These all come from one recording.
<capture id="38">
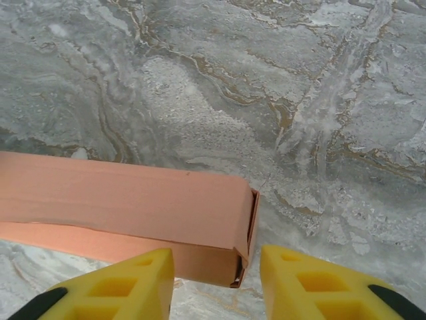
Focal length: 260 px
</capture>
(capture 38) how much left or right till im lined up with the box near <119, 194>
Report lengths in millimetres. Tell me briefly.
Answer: Should be 44 millimeters left.
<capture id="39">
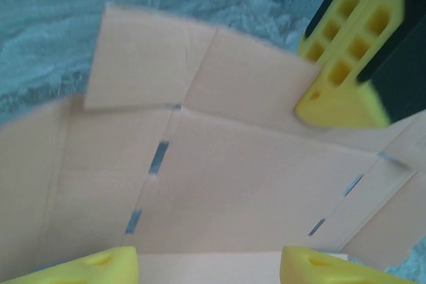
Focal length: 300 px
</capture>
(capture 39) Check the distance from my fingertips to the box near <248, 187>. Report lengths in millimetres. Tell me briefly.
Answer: Close to 86 millimeters.
